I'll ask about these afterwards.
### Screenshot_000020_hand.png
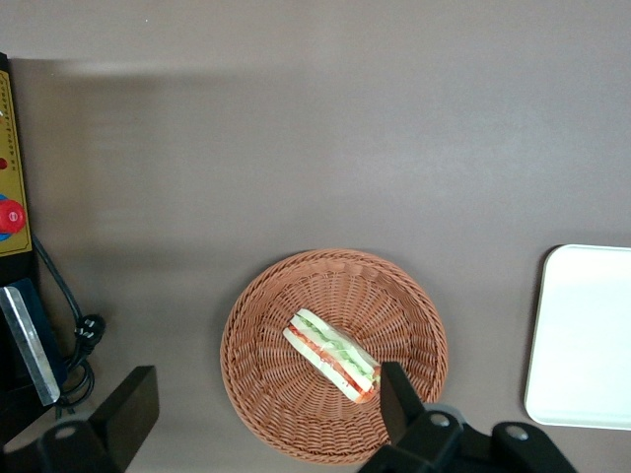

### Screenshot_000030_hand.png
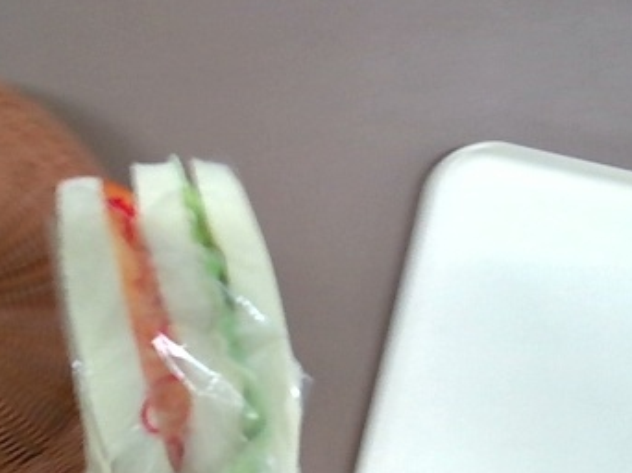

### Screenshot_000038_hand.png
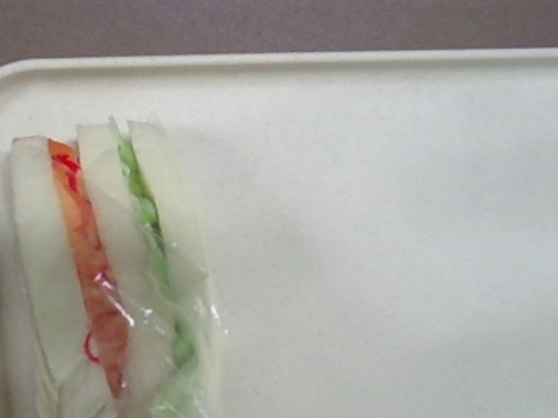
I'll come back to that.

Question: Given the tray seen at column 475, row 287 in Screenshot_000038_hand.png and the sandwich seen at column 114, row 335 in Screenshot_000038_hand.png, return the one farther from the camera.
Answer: Farther: the tray

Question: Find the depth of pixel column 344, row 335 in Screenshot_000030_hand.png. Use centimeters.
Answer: It's roughly 45 cm from the lens.

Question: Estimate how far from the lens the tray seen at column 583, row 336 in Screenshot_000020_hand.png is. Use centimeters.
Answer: 54 cm or so.

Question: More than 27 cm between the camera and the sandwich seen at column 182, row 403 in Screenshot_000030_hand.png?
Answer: Nope.

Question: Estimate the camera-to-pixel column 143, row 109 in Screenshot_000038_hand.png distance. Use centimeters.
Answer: It's roughly 22 cm from the lens.

